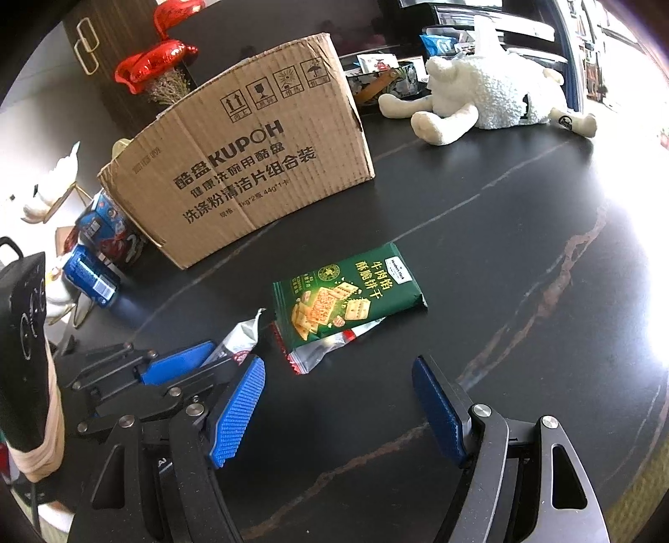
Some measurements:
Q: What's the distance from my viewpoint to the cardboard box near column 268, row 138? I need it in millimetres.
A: 177
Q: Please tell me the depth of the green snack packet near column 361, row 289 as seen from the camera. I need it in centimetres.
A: 14.8
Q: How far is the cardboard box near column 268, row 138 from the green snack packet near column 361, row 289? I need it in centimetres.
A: 14.2
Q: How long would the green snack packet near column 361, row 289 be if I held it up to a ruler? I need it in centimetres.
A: 8.6
